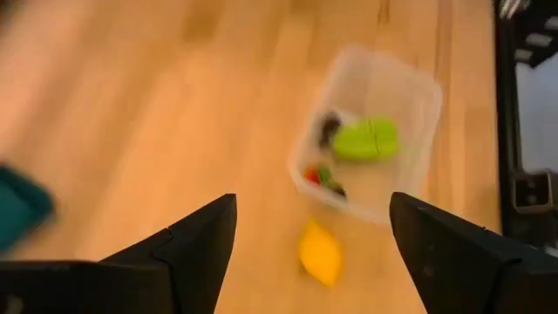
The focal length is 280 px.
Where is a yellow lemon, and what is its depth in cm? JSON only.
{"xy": [318, 247], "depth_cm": 29.4}
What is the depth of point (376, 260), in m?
0.32
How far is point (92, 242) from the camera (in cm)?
30.3
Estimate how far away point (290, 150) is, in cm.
36.0
